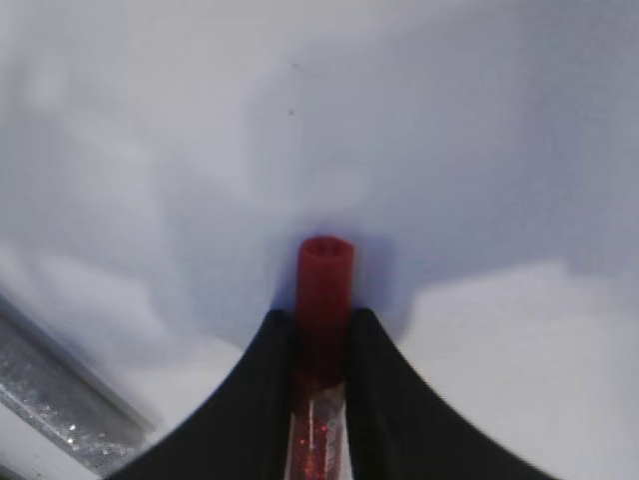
Operator: Estimate the distance from the camera to pixel (319, 299).
Robot: approximately 0.103 m
Operator: How far back from the lens is pixel (269, 192)?
Robot: approximately 0.107 m
Operator: If you measured straight from pixel (48, 42) to pixel (477, 233) with a ruler, what would you get?
Robot: approximately 0.096 m
Operator: How far away does pixel (382, 294) sit from the point where this was shot?
Robot: approximately 0.115 m
Operator: How much distance lies between pixel (133, 184) and pixel (382, 294), point to point?
Robot: approximately 0.062 m
Operator: Find the distance between pixel (48, 42) and the camera.
Robot: approximately 0.097 m
Operator: Estimate the camera's range to pixel (133, 184).
Robot: approximately 0.108 m
Operator: How far off is pixel (477, 233) from whoever took this picture?
Robot: approximately 0.107 m
